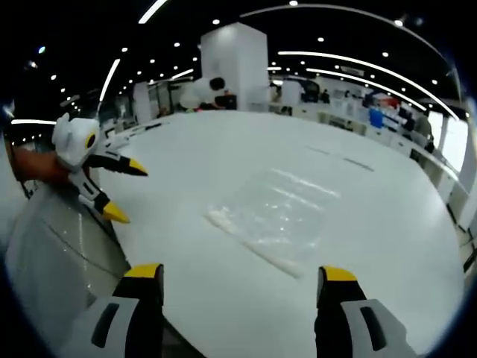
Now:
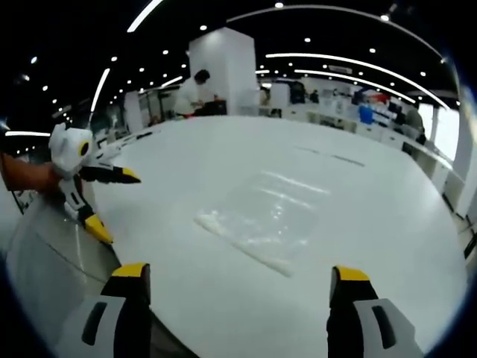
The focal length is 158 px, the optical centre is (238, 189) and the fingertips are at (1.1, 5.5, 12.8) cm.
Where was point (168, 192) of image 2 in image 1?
[177, 186]
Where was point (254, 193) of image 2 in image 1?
[263, 191]
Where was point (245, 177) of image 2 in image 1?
[255, 174]
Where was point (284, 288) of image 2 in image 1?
[292, 290]
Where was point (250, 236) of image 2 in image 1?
[260, 236]
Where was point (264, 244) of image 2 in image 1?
[274, 245]
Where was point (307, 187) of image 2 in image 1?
[317, 188]
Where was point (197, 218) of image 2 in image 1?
[206, 214]
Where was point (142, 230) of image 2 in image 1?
[150, 224]
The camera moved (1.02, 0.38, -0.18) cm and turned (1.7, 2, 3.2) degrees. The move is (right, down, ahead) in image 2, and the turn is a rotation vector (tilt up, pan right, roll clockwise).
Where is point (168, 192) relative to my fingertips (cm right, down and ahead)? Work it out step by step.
In image 1: (177, 186)
Lens distortion: small
Without the rotation = (177, 186) rotated by (-1.7, -2, -3.2) degrees = (171, 194)
Parallax in x = 171 - 168 = 3 px, too small to triangulate
Depth ~ 32.3 cm
Right of the camera ~ -15.6 cm
Down from the camera ~ 0.8 cm
Offset = (right, down, depth) - fingertips = (-15.6, 0.8, 32.3) - (1.1, 5.5, 12.8) = (-16.7, -4.7, 19.5) cm
Between the fingers? no
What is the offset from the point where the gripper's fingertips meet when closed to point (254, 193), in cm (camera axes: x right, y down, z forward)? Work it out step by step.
In image 1: (263, 191)
Lens distortion: small
Without the rotation = (263, 191) rotated by (-1.7, -2, -3.2) degrees = (258, 194)
Parallax in x = 258 - 254 = 4 px, too small to triangulate
Depth ~ 30.3 cm
Right of the camera = (x - centre x) * depth / focal length = (254 - 238) * 30.3 / 158 = 3.1 cm
Down from the camera = (y - centre y) * depth / focal length = (193 - 189) * 30.3 / 158 = 0.8 cm
Offset = (right, down, depth) - fingertips = (3.1, 0.8, 30.3) - (1.1, 5.5, 12.8) = (2.0, -4.7, 17.5) cm
Between the fingers? no
